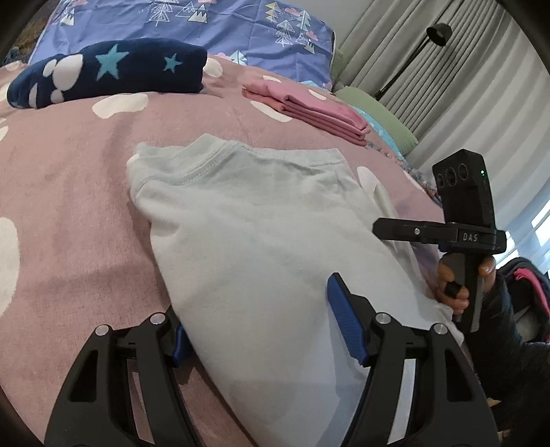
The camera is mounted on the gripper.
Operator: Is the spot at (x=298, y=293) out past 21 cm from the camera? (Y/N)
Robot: N
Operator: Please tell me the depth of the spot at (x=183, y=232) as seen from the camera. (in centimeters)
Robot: 10 cm
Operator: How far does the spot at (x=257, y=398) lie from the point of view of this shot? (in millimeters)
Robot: 66 mm
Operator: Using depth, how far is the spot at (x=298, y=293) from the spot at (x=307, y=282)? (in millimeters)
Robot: 10 mm
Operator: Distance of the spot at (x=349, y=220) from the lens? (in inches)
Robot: 7 in
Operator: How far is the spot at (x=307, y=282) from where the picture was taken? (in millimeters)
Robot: 109 mm
